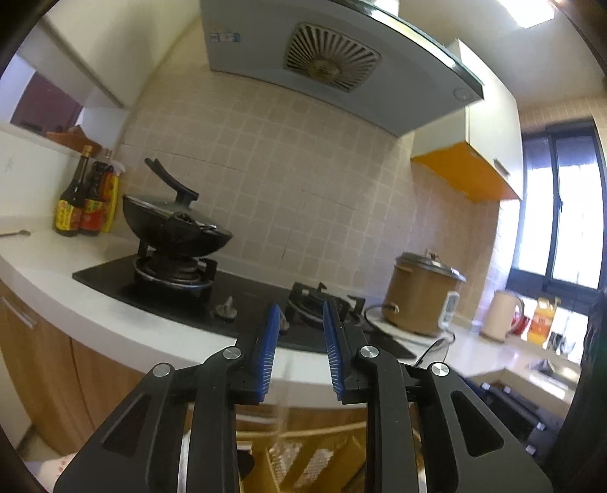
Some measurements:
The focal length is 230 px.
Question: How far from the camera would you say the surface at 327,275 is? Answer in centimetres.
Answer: Somewhere near 90.6 cm.

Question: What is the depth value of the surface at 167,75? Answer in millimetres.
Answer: The camera is 651 mm from the surface at 167,75.

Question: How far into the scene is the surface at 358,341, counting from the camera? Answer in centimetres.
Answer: Estimated at 9.1 cm.

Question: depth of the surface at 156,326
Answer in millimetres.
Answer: Estimated at 277 mm.

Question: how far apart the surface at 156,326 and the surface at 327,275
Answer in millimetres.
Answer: Approximately 699 mm.

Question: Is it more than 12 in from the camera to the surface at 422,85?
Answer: Yes.

